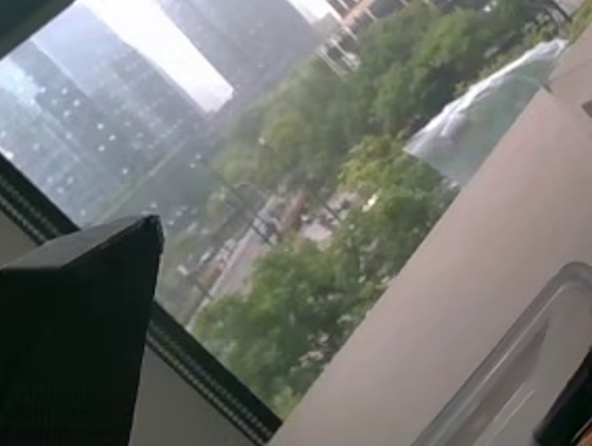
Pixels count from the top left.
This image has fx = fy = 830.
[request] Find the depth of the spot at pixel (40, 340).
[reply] Roughly 7.1 centimeters
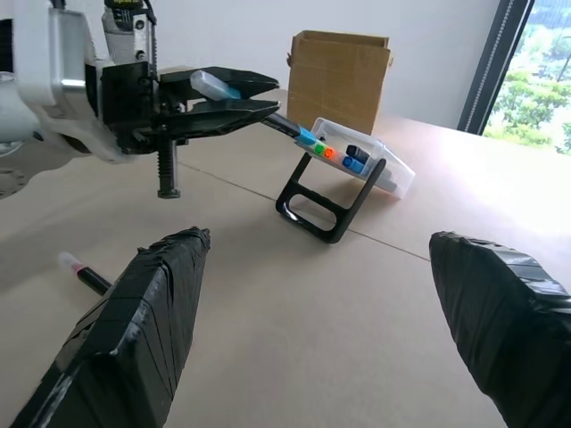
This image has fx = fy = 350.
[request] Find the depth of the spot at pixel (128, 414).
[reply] Roughly 6.1 centimeters
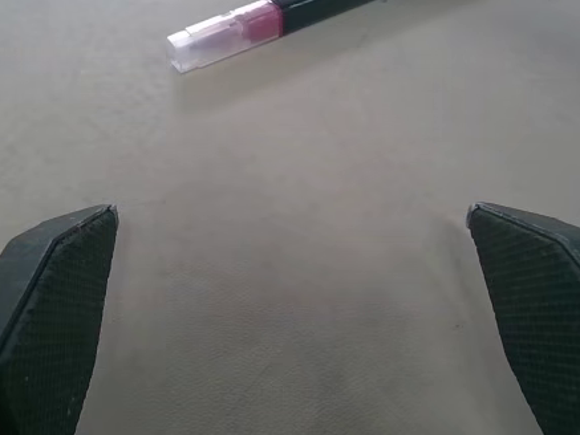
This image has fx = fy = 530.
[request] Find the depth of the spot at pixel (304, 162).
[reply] Roughly 12.8 centimeters
